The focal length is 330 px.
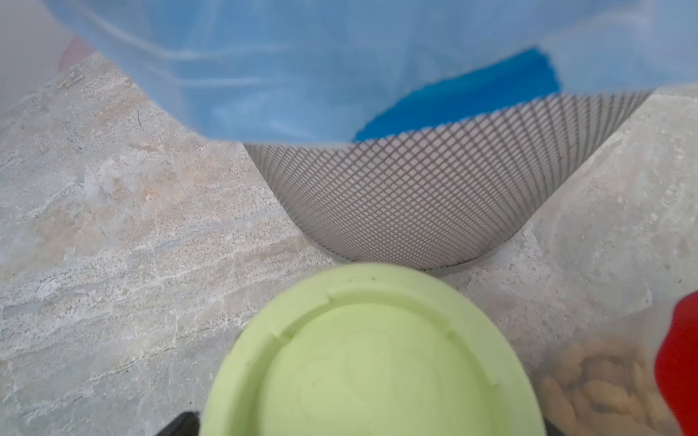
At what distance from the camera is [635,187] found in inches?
9.54

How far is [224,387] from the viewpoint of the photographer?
7.9 cm

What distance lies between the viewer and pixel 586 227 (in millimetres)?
232

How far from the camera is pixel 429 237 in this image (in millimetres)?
163

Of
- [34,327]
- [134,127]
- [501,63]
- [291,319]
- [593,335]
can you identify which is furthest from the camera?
[134,127]

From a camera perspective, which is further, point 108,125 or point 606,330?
point 108,125

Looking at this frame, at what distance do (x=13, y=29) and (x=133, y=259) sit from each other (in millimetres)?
300

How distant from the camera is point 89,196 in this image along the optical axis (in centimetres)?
28.5

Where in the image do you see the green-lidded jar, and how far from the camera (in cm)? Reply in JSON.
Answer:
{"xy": [369, 354], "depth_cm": 8.1}

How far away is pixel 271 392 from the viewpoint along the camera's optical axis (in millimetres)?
81

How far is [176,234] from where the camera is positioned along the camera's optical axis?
0.261m

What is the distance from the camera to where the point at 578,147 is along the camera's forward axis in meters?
0.120

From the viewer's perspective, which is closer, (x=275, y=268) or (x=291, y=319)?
(x=291, y=319)

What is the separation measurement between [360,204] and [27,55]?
0.452 meters

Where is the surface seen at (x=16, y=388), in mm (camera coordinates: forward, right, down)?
(220, -216, 104)

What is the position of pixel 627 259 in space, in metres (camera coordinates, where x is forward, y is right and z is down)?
(0.218, 0.193, 0.027)

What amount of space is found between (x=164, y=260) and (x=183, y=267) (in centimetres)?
1.7

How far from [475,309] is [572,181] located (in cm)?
22.7
